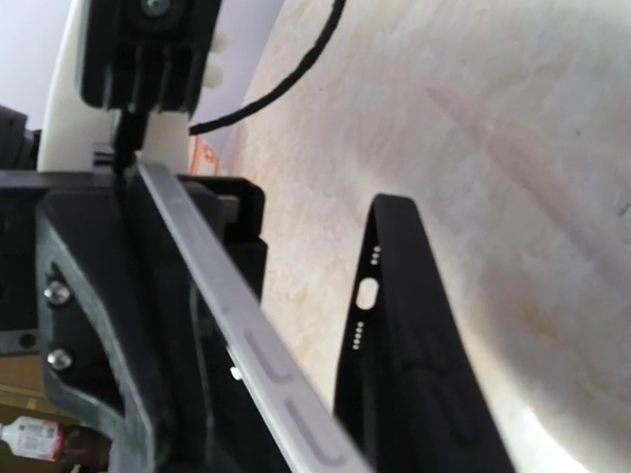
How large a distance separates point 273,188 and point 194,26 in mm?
330

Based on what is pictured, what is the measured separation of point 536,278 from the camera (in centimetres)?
17.9

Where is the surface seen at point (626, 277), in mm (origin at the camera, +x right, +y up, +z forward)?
(92, -12, 147)

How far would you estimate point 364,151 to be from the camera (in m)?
0.324

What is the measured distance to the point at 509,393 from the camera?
0.176 metres

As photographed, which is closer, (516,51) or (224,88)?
(516,51)

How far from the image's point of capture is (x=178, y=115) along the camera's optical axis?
17.1 cm

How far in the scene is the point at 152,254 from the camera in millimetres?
118

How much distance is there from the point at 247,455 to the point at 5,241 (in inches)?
4.37

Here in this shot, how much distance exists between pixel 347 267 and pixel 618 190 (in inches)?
6.77

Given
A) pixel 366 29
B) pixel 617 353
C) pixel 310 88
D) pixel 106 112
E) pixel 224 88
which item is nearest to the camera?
pixel 617 353

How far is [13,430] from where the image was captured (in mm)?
861

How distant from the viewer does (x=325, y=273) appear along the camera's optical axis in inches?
12.97

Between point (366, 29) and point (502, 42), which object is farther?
point (366, 29)

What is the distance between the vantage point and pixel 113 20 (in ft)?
0.414

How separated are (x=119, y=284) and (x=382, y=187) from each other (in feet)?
0.644

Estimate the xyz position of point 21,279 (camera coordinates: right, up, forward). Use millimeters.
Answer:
(-91, -14, 154)

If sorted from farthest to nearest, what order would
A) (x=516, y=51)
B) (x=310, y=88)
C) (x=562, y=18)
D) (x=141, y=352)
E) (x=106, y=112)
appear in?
(x=310, y=88)
(x=516, y=51)
(x=562, y=18)
(x=106, y=112)
(x=141, y=352)

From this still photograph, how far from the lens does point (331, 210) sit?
0.346 m

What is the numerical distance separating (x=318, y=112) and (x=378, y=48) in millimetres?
86

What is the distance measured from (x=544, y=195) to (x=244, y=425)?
151mm

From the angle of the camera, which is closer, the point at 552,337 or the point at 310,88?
the point at 552,337

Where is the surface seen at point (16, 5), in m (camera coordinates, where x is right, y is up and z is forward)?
(-0.363, 0.280, 0.573)
